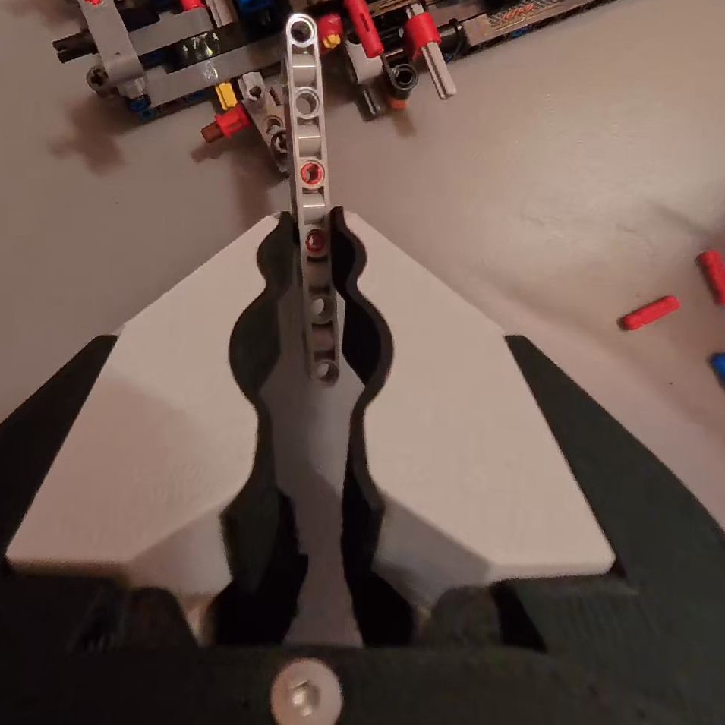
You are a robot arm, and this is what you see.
Depth of the thin grey beam at column 307, row 146 from the viewer? 13.6cm
Depth of the point at column 543, row 113 from the viewer? 17.9cm
Depth of the point at column 171, row 385 from the viewer? 8.4cm
Depth of the point at column 86, row 86 from the viewer? 17.3cm
Depth of the point at column 440, row 515 from the viewer? 7.2cm
Depth of the point at column 581, row 121 from the viewer? 18.0cm
Can you tell me which is farther away, the point at column 622, row 108 or the point at column 527, row 394? The point at column 622, row 108
